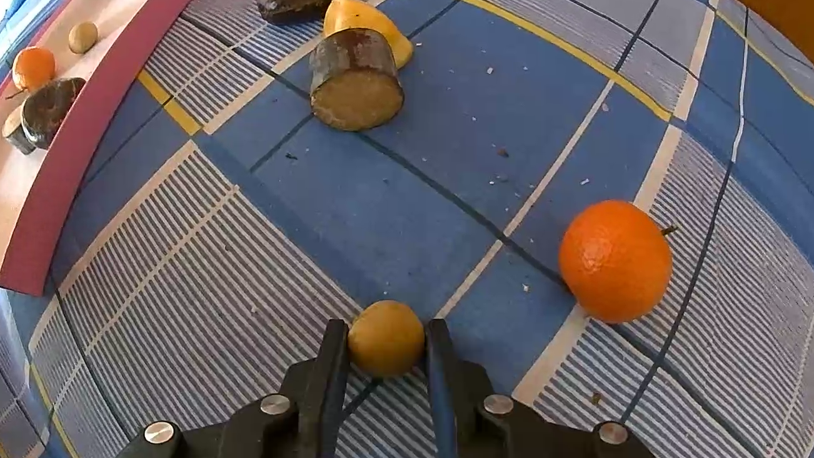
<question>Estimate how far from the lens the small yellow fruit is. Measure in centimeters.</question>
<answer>Approx. 10.7 cm</answer>
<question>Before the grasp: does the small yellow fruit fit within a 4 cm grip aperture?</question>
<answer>Yes</answer>
